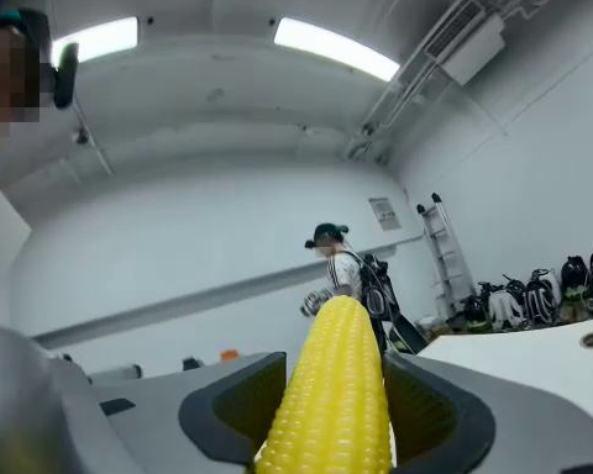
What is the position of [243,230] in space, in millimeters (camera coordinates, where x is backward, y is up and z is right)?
(-1862, 70, -516)

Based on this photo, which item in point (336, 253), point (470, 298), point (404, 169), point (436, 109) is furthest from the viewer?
point (404, 169)

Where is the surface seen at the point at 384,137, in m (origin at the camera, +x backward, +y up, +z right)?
(-2.612, 1.626, 1.327)

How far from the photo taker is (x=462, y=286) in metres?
1.899

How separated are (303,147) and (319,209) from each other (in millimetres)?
879

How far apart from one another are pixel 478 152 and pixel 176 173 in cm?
359.7

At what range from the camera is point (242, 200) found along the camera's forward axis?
78.90 inches

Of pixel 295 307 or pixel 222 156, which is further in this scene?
pixel 222 156

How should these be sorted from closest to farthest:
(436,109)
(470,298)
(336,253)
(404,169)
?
(336,253) < (470,298) < (436,109) < (404,169)

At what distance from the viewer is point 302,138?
2254 mm

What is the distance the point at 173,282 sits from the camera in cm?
151.1

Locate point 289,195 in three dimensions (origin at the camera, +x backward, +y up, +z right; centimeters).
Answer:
(-217.3, 47.6, -8.4)

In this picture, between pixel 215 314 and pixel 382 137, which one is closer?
pixel 215 314

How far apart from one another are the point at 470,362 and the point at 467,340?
14.5 centimetres

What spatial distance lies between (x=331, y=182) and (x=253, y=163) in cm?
101.0

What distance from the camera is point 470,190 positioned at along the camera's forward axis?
1.780m

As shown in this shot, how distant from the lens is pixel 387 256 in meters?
2.229

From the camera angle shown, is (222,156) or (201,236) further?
(222,156)

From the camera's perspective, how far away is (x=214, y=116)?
184.5 cm

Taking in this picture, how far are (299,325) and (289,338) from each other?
0.525 feet

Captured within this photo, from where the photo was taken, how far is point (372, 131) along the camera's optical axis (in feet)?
6.958

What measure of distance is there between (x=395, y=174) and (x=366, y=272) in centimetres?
256.8

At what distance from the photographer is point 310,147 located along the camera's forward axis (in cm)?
256.2
